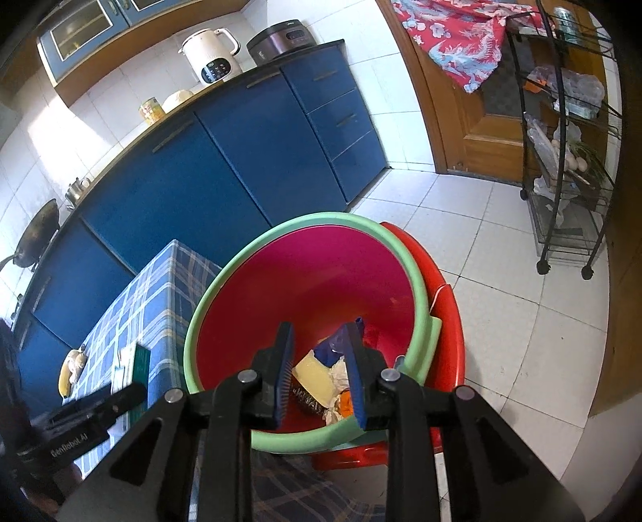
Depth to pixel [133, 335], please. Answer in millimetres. Roughly 275 millimetres.
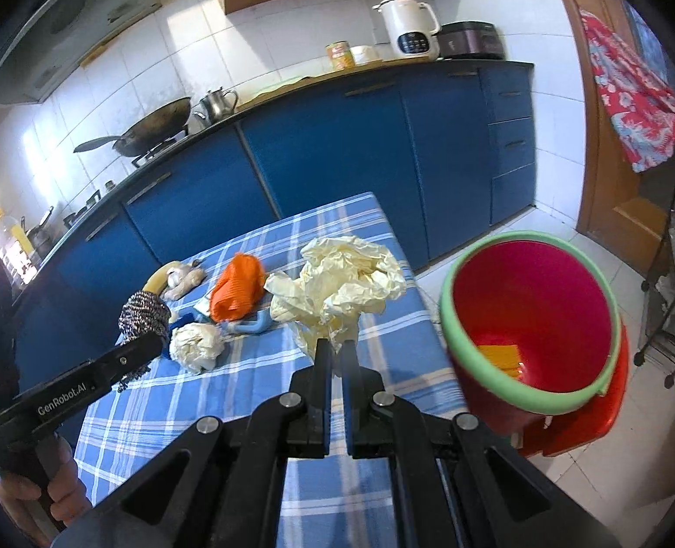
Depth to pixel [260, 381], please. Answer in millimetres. Roughly 244 millimetres.
